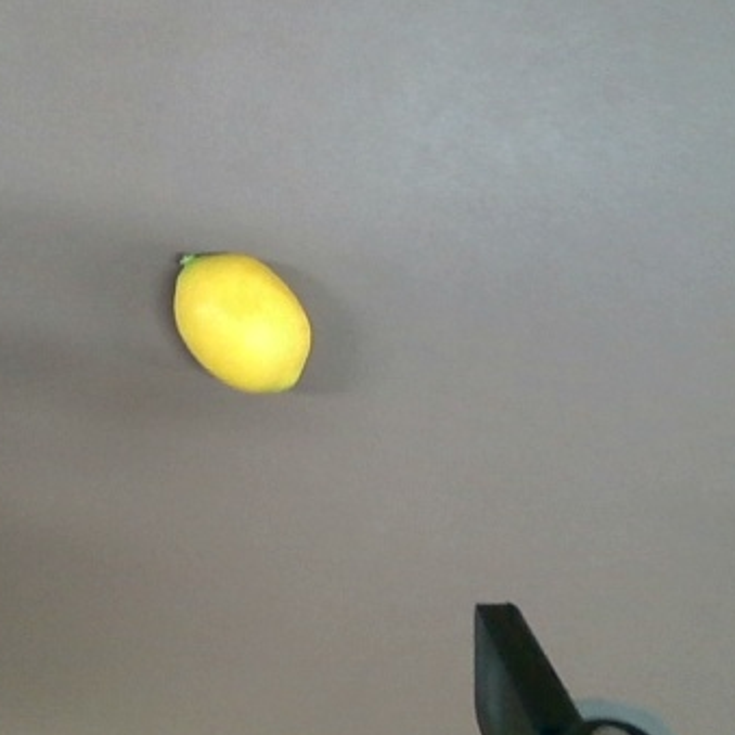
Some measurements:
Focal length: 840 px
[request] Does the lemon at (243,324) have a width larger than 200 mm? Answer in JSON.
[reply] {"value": false}
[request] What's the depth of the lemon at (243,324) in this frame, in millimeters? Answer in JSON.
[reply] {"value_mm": 430}
